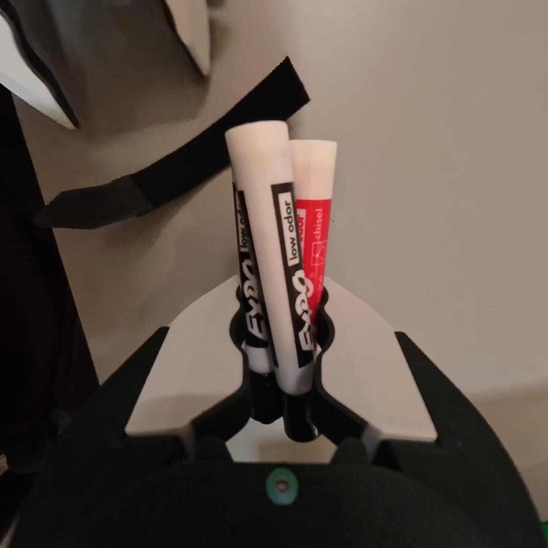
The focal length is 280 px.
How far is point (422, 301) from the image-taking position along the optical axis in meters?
0.18

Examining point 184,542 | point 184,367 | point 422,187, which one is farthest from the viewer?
point 422,187

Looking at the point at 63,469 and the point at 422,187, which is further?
the point at 422,187

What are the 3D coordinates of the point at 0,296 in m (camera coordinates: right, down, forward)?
(-0.183, 0.017, 0.192)

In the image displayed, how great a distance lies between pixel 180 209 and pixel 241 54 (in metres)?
0.09

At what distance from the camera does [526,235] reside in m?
0.17

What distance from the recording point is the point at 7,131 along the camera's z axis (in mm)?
195

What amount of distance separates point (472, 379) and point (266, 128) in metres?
0.22

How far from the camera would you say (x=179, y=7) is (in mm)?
127

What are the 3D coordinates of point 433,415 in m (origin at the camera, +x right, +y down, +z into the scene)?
(0.039, 0.035, 0.064)

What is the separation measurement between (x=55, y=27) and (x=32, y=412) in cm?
27.9

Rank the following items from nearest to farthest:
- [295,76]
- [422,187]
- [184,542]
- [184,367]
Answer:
[184,542]
[184,367]
[295,76]
[422,187]

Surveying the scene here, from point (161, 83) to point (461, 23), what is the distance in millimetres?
165

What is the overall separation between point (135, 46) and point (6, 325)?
0.20 meters

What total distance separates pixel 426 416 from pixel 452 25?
20.1cm

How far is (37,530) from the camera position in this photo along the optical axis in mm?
46

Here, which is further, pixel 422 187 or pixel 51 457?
pixel 422 187

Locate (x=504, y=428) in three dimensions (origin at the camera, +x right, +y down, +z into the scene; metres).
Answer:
(0.181, 0.122, 0.199)

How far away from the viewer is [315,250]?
0.10 meters

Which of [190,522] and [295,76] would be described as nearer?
[190,522]

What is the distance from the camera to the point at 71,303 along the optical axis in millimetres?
248

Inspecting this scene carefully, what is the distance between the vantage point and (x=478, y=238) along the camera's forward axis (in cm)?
17.6

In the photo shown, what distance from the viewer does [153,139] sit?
16.6 cm
